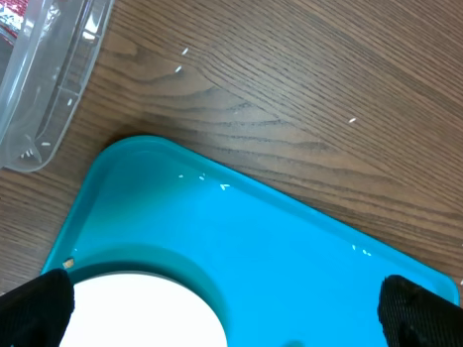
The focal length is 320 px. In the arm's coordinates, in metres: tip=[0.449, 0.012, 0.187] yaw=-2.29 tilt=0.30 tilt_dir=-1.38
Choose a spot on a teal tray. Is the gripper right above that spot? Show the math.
Teal tray: at (176, 218)
Where the gripper would land: (185, 165)
Offset right in the picture ≈ -0.008 m
Offset up in the picture ≈ -0.048 m
Picture right, in the arm's axes = (cos(yaw), sin(yaw)) = (cos(-2.29), sin(-2.29)) = (-0.659, -0.752)
Picture up, in the arm's axes = (-sin(yaw), cos(yaw)) = (0.752, -0.659)
Move = offset right · picture right + offset up · picture up = -0.008 · (-0.659, -0.752) + (-0.048) · (0.752, -0.659) = (-0.031, 0.038) m
New position = tip + move = (0.449, 0.012) + (-0.031, 0.038) = (0.418, 0.050) m
Length of the move = √((-0.031)² + 0.038²) = 0.049 m
Lined up (within 0.02 m)? 0.049 ≥ 0.02, so no
